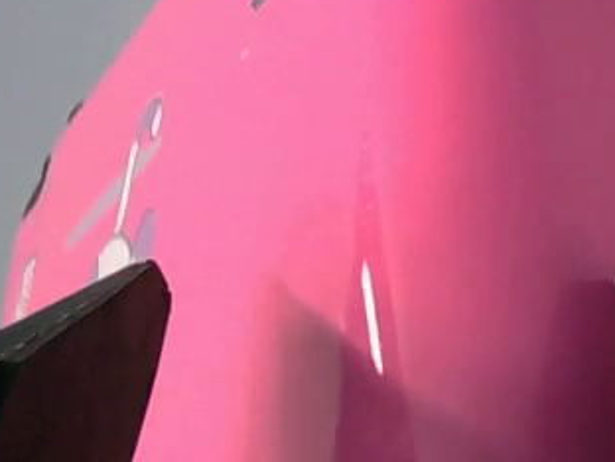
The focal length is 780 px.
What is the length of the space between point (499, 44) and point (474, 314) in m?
0.066

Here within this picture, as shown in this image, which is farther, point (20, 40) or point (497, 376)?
point (20, 40)

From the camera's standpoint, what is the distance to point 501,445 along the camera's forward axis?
6.00 inches

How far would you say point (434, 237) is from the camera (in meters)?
0.165

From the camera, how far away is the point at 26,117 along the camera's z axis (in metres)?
0.812

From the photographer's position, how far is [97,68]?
81.7 centimetres

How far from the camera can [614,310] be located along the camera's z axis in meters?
0.164

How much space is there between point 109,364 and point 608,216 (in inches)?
4.35

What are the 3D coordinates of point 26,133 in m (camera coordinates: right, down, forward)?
(-0.276, -0.099, 0.818)

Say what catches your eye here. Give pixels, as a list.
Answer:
- pink shell (454, 83)

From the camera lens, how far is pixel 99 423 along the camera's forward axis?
0.409 feet

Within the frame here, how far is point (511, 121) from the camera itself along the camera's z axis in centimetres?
17.3

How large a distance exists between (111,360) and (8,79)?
73.1cm

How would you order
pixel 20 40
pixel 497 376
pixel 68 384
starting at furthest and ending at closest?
pixel 20 40
pixel 497 376
pixel 68 384

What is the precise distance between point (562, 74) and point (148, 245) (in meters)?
0.155

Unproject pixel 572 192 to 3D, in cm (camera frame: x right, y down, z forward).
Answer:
(6.0, -0.9, 17.1)

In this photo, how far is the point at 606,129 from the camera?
181 millimetres

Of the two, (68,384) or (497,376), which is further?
(497,376)
